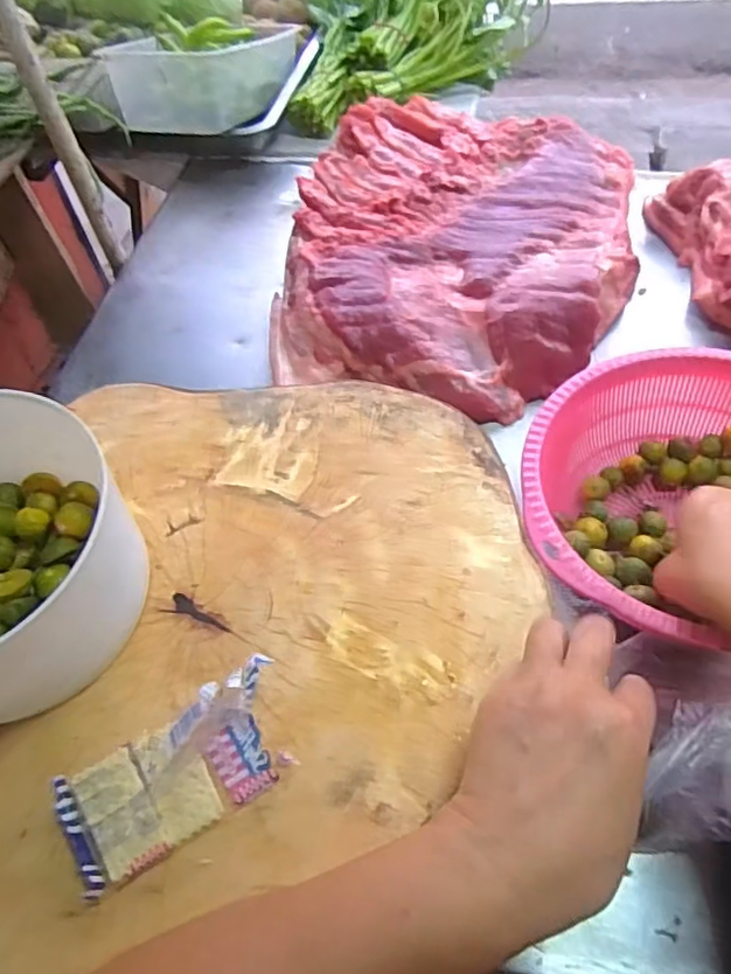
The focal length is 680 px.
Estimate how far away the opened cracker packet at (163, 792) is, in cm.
34.4
